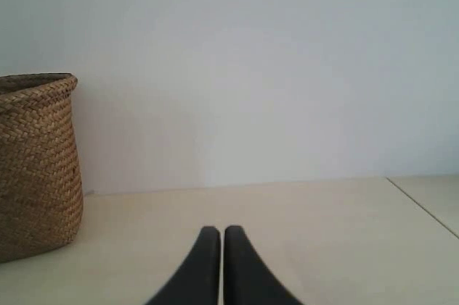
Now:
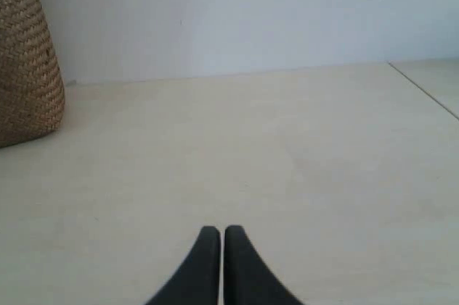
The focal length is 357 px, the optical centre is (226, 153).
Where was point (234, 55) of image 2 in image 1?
[241, 168]
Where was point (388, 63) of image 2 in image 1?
[387, 177]
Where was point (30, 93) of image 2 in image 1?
[53, 208]
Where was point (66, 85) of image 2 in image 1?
[85, 195]
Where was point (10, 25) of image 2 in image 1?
[45, 150]
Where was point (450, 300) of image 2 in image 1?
out of view
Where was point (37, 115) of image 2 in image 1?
[56, 229]
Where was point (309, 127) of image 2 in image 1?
[315, 242]
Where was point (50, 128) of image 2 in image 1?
[66, 240]
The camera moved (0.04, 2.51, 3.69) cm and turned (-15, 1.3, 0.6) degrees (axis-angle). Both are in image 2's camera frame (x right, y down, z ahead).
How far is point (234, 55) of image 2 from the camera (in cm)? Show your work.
In image 1: (241, 168)
Lens distortion: small
Without the rotation = (241, 168) rotated by (15, -1.3, -0.6) degrees = (233, 73)
Disparity in y = 73 − 55 = 18 px
Pixels from centre = 73 − 153 = -80 px
Depth = (focal length × move down − pixels from centre × move ahead) / disparity = (357 × 2.51 − (-80) × 3.69) / 18 = (896.07 − (-295.2)) / 18 = 1191.27 / 18 = 66.2 cm
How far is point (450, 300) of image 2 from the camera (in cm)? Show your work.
In image 1: out of view, so can't triangulate
Depth by eye ≈ 28.4 cm
